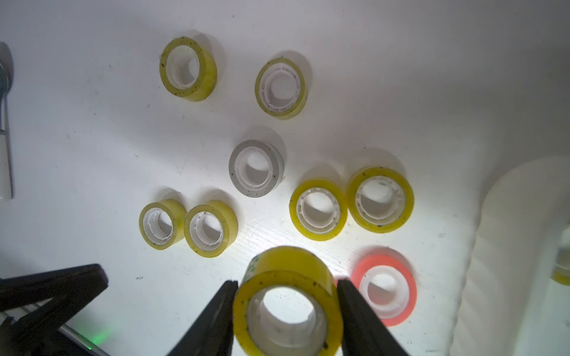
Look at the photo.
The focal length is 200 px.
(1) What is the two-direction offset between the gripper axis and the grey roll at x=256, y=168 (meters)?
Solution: 0.027 to the left; 0.012 up
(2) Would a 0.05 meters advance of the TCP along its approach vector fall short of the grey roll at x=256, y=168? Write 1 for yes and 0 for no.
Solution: 1
